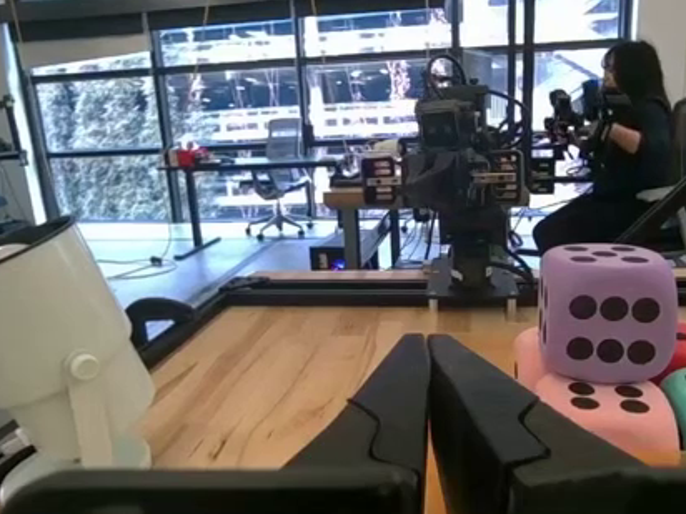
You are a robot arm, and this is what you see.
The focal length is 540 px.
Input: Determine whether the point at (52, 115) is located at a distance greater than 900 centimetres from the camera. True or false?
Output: false
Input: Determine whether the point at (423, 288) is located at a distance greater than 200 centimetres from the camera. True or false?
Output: false
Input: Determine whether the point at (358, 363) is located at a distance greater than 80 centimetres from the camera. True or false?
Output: false
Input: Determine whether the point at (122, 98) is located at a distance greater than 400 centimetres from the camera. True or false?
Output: true
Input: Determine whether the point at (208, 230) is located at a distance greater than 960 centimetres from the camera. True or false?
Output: false
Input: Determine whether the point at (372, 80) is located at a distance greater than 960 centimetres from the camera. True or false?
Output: false
